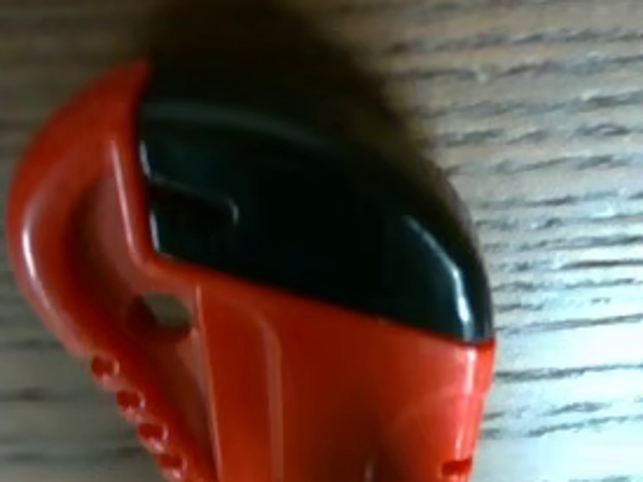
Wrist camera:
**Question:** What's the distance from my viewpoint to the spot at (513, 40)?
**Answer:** 0.064 m

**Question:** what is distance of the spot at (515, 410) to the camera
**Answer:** 0.084 m

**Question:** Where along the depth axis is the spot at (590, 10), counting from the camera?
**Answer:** 0.063 m

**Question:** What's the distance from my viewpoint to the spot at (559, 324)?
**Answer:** 0.078 m

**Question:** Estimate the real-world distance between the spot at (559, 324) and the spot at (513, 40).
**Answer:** 0.030 m

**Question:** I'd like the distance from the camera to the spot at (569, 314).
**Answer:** 0.077 m

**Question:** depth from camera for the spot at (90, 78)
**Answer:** 0.065 m

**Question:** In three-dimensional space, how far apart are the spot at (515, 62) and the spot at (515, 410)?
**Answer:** 0.039 m

